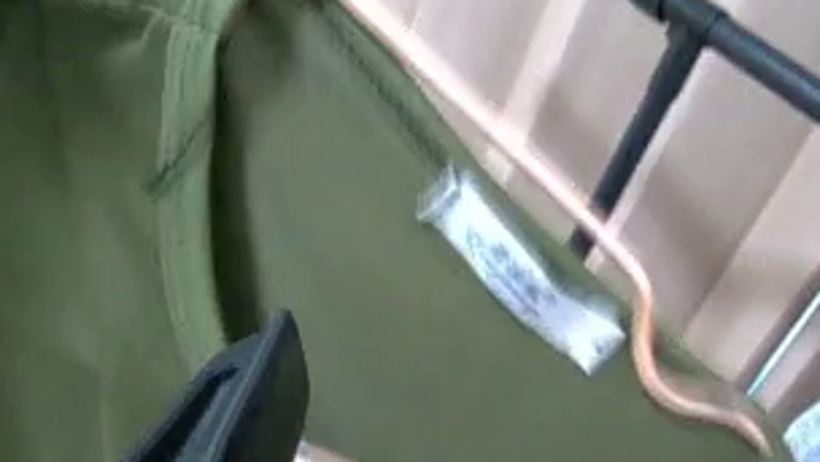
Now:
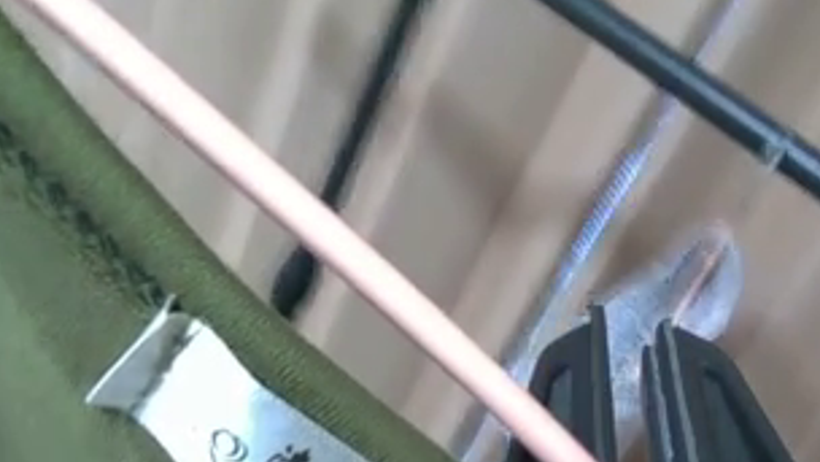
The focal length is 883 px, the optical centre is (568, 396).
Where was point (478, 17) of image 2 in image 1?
[701, 99]
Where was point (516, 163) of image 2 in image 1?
[731, 238]
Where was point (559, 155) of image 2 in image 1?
[778, 231]
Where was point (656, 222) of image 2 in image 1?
out of view
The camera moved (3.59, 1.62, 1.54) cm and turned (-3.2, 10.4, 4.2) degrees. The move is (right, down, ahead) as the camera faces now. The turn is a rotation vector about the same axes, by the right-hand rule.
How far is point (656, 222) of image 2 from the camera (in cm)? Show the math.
Match in image 1: out of view, so can't triangulate
Estimated depth ≈ 79.0 cm
